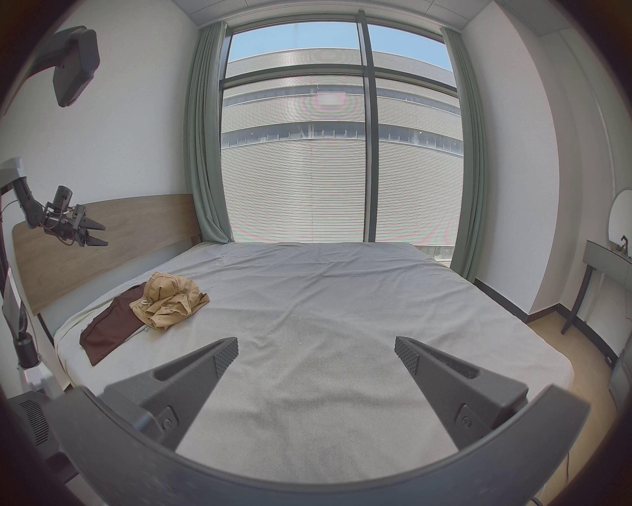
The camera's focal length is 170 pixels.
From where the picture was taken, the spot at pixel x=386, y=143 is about 123.8 cm away.
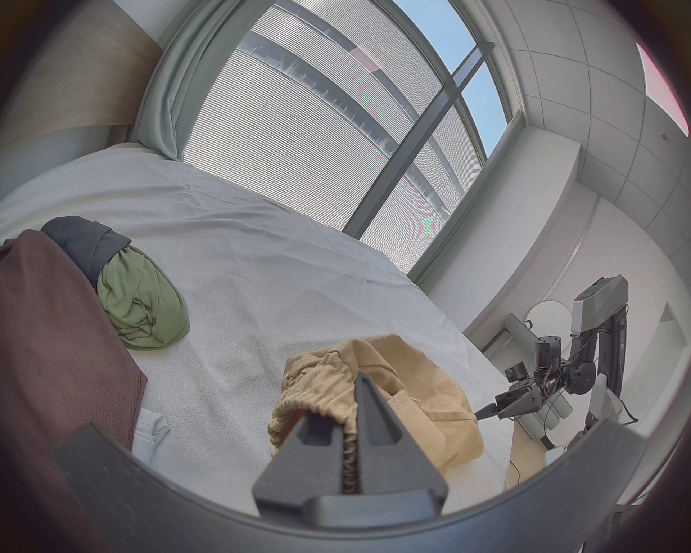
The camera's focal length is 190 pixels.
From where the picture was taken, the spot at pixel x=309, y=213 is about 131.4 cm away.
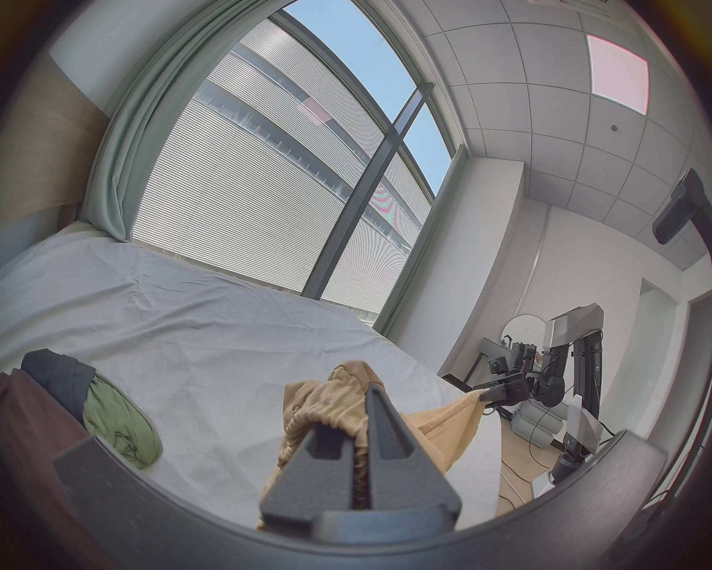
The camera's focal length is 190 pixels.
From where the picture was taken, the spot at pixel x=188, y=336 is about 39.2 cm away.
